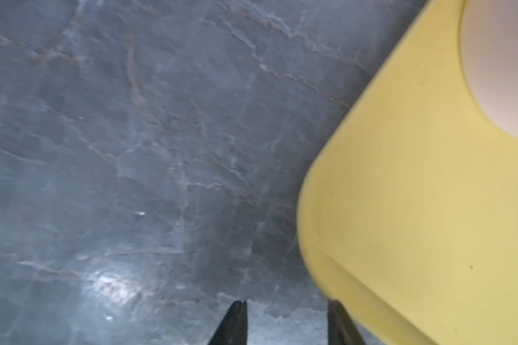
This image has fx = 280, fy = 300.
Input: What is the distance that the fingertips are from the yellow tray at (496, 245)?
Options: 219 mm | 47 mm | 102 mm | 22 mm
Output: 102 mm
